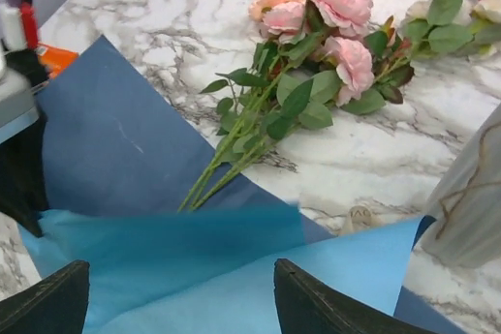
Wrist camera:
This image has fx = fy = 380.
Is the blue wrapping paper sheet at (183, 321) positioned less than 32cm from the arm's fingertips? yep
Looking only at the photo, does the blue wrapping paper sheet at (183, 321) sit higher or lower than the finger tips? lower
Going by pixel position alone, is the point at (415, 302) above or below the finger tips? below
